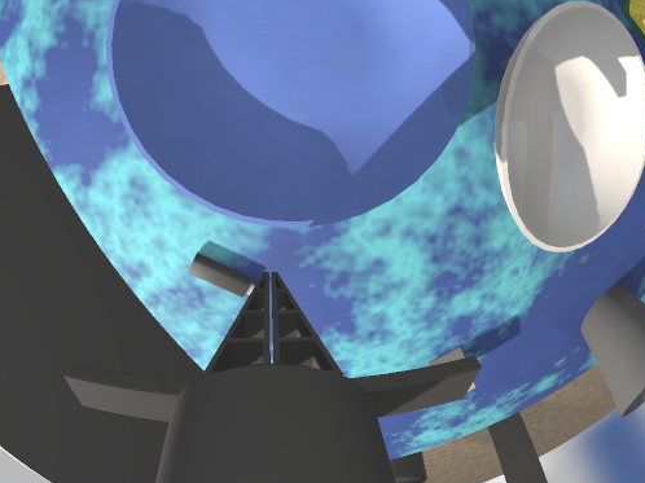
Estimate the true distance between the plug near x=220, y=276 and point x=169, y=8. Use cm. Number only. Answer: 14.4
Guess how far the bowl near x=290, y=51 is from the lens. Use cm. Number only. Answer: 12.2
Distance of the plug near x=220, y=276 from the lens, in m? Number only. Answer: 0.176
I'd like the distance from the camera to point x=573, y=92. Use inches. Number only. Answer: 5.3
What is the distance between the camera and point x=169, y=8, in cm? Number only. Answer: 10.0
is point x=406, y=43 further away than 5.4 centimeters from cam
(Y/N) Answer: Y.
